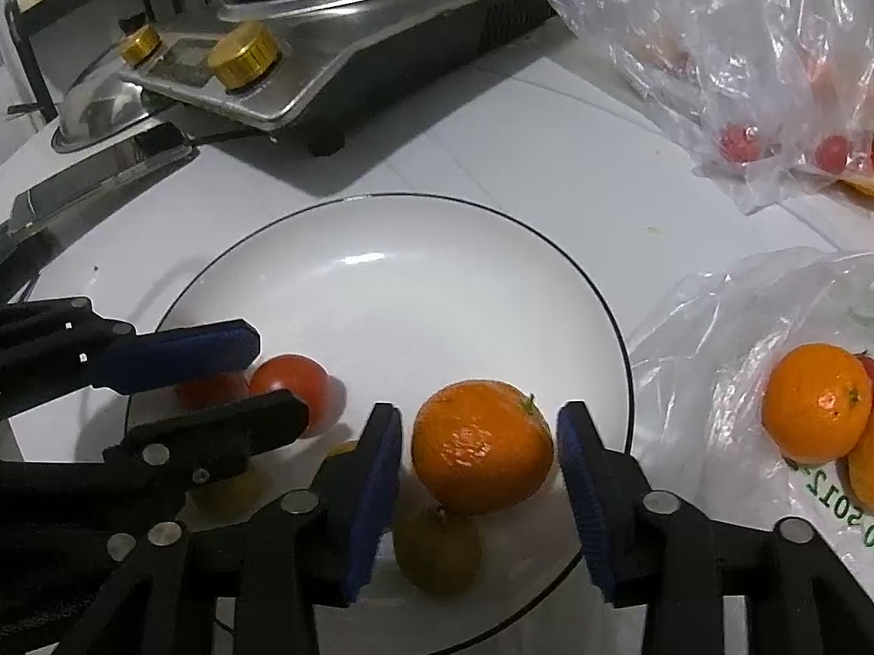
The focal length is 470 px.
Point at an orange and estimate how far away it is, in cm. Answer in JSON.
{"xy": [483, 440], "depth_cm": 11.1}
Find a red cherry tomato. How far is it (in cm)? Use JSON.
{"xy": [289, 372], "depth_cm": 14.0}
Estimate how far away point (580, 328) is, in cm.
15.4
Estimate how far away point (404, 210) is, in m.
0.193
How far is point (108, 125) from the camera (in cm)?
38.8
